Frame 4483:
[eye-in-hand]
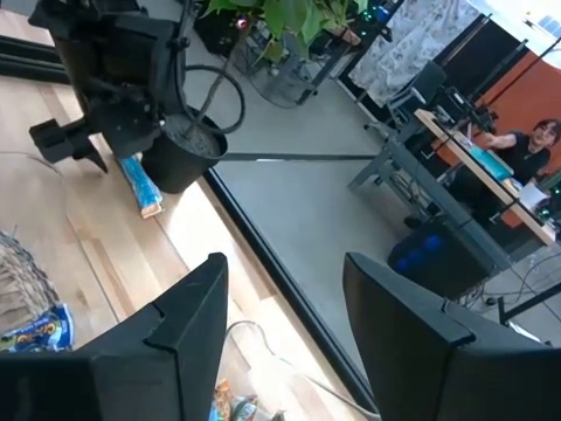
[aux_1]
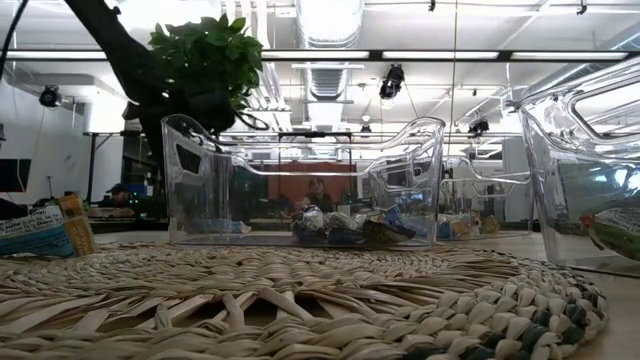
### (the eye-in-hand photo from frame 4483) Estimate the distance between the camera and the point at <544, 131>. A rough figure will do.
10 ft

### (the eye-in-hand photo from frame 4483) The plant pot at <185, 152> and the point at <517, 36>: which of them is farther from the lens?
the point at <517, 36>

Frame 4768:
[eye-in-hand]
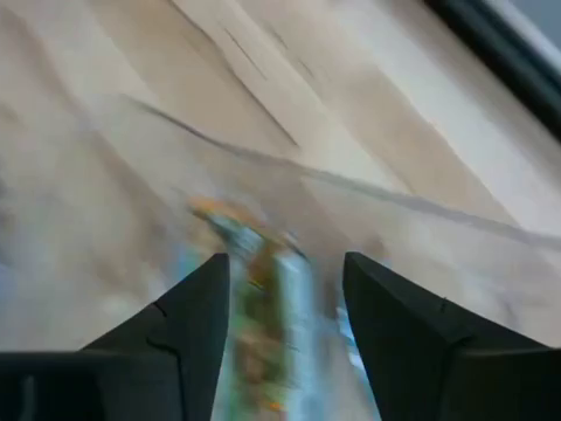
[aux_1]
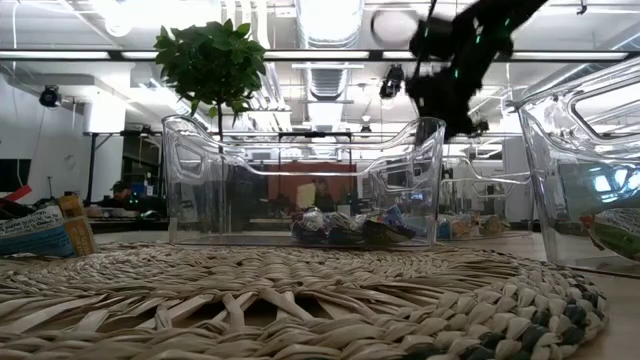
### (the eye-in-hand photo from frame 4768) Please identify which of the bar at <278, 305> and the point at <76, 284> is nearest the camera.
the bar at <278, 305>

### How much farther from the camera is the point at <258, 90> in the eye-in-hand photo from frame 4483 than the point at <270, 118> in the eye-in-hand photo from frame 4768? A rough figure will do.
11 ft

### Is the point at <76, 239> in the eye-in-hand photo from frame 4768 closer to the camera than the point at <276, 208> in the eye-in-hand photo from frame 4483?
yes

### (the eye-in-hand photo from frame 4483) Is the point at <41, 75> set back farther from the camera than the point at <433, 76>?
no

